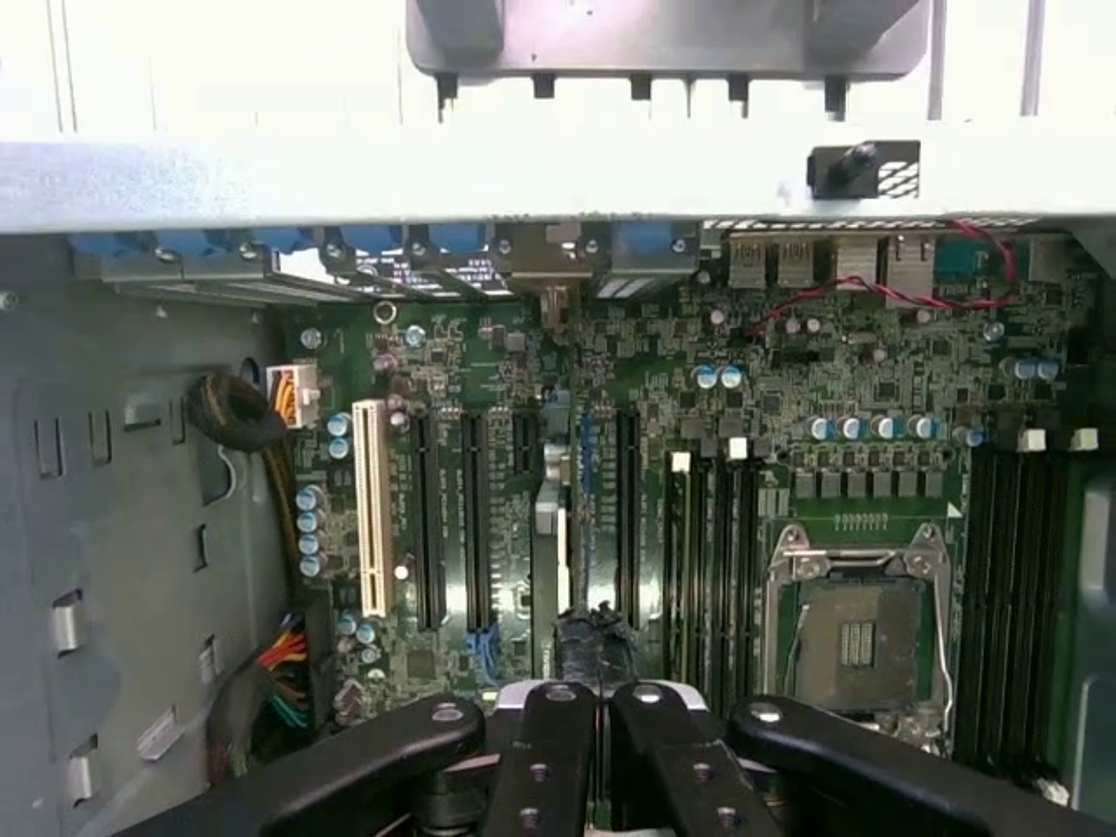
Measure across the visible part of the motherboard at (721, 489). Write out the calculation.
True size: about 27.3 cm
Opposite edges: (300, 485), (972, 492)
Size in the image = sqrt((972 - 300)^2 + (492 - 485)^2) = 672 px
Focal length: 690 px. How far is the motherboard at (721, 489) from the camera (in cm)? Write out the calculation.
Depth = focal length * true size / size in the image = 690 * 27.3 / 672 = 28.0 cm
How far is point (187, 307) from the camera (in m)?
0.21
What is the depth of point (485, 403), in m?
0.28
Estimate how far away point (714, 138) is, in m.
0.12
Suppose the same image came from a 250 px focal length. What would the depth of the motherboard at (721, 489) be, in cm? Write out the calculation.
Depth = focal length * true size / size in the image = 250 * 27.3 / 672 = 10.2 cm
